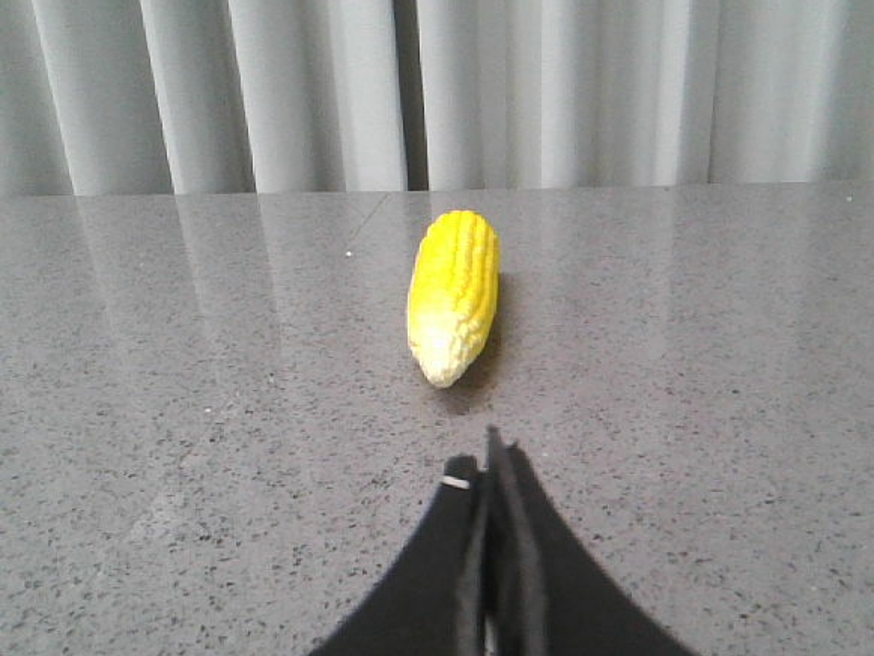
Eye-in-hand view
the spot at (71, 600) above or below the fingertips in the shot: below
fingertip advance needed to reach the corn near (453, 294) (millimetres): 240
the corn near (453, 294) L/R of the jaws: left
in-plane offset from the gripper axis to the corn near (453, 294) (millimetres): left: 16, down: 49
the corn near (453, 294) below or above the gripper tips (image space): above
